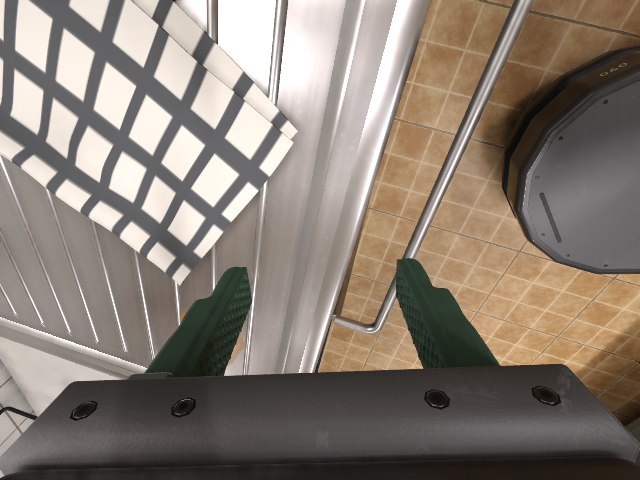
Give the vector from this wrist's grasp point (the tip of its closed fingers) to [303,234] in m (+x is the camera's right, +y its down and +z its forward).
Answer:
(-0.015, -0.025, 0.126)

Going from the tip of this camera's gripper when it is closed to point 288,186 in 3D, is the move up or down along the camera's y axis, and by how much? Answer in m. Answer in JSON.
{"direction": "up", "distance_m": 0.063}

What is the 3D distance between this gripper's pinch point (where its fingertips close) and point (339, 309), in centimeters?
42.1

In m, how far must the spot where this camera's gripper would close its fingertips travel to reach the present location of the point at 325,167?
0.111

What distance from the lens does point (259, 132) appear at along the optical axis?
0.244m

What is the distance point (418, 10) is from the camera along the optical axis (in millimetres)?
181

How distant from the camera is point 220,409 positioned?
0.217ft

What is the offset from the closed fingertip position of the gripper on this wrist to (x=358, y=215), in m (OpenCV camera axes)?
(0.029, -0.039, 0.097)

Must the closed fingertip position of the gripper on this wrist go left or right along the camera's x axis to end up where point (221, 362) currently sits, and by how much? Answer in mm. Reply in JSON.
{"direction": "left", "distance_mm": 36}

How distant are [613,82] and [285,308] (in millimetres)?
836

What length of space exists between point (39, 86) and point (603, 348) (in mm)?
1851

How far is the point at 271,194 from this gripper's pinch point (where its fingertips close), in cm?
13.4

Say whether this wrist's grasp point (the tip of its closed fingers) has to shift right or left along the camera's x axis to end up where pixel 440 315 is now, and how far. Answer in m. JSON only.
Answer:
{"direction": "right", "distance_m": 0.039}

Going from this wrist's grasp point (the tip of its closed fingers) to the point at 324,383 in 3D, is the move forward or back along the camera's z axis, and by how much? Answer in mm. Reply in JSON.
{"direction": "back", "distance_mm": 92}

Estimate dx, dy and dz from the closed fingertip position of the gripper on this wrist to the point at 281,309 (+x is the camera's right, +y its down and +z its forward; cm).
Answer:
(-4.2, 5.3, 18.8)

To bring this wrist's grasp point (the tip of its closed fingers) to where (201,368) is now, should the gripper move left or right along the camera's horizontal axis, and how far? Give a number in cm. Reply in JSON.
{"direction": "left", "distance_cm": 3.7}

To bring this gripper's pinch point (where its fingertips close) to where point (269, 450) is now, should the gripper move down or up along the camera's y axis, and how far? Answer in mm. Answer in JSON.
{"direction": "down", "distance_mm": 16}

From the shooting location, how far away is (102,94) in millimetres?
258

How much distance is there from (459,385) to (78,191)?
347mm

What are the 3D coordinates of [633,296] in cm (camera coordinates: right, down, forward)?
(113.5, 20.5, 120.8)
